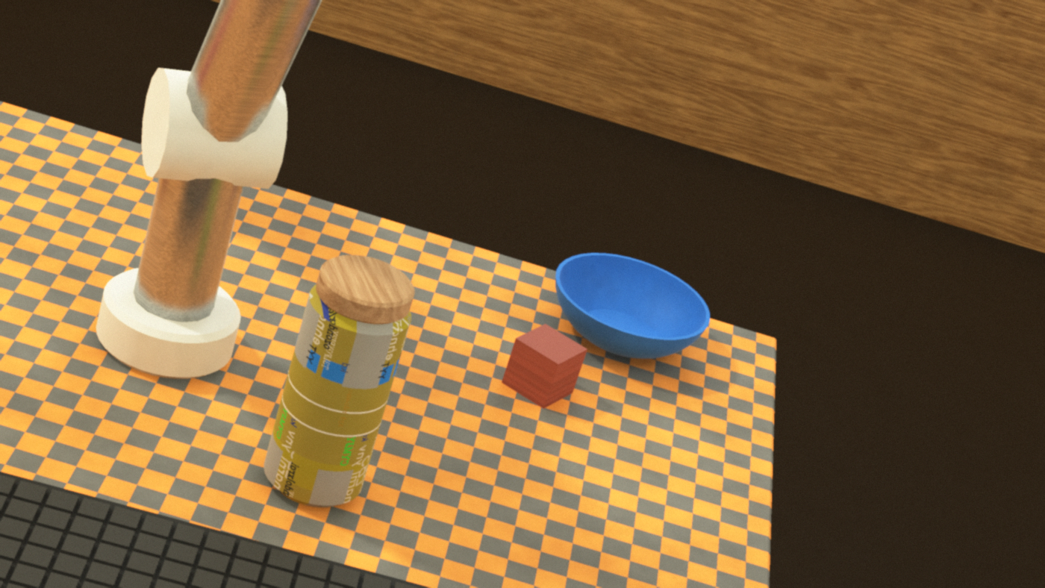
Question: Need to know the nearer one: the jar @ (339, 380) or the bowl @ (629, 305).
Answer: The jar, I think.

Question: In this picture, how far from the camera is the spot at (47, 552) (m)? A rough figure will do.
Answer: 1.3 metres or so.

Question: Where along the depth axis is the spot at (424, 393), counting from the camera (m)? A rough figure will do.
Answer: Its depth is about 1.5 metres.

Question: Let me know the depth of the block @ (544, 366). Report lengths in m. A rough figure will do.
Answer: It's about 1.6 metres away.

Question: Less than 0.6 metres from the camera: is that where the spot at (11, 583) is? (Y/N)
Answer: N

